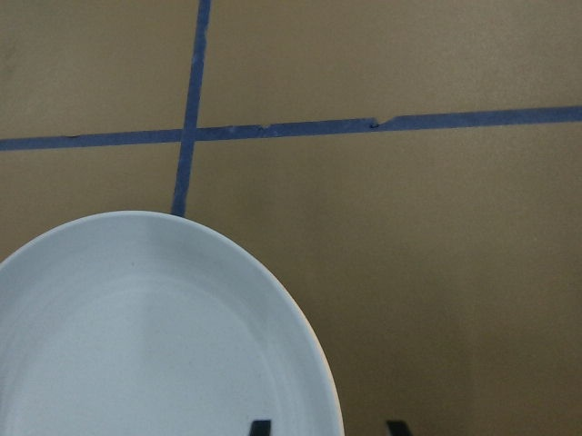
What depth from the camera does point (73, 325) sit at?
0.824 feet

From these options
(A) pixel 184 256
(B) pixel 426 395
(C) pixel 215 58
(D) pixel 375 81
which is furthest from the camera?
(C) pixel 215 58

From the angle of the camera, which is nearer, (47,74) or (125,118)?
(125,118)

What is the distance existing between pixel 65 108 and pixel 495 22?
0.31 metres

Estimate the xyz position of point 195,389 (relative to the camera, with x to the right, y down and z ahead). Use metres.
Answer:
(-0.053, 0.095, 0.230)

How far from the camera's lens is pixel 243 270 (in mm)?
218

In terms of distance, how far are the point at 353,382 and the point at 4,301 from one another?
200 millimetres

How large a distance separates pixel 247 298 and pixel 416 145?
13.5cm

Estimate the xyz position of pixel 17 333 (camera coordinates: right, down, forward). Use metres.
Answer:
(-0.160, 0.068, 0.244)

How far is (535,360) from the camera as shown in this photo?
0.21 meters

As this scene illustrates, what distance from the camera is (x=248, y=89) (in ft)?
0.96

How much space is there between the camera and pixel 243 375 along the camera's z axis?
227 millimetres

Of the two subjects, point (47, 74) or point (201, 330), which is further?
point (47, 74)

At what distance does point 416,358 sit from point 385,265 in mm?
52

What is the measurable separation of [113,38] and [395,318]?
299 millimetres

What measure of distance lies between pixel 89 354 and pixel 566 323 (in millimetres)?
262

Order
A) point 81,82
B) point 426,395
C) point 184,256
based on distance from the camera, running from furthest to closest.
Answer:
point 81,82 → point 184,256 → point 426,395

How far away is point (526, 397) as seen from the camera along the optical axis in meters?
0.21

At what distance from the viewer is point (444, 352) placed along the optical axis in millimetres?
220

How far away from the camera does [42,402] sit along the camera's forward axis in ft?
0.80

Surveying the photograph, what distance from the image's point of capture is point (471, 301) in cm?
22.4

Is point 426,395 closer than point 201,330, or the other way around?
point 426,395

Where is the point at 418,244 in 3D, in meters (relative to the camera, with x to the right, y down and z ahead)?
(0.072, 0.016, 0.238)
